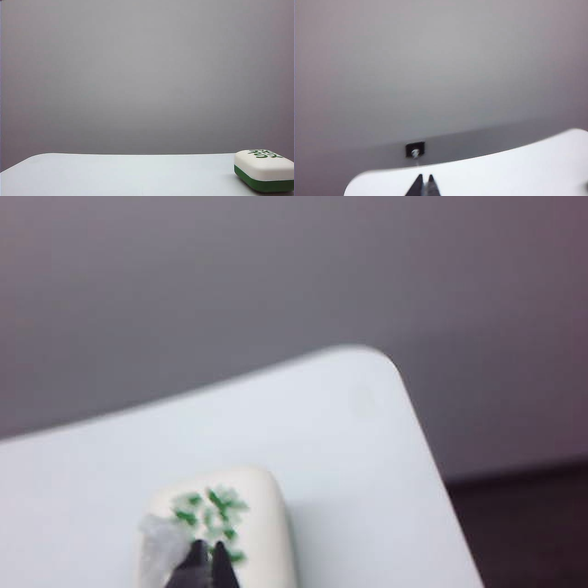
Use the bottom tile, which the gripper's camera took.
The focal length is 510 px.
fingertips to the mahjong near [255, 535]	7.4 inches
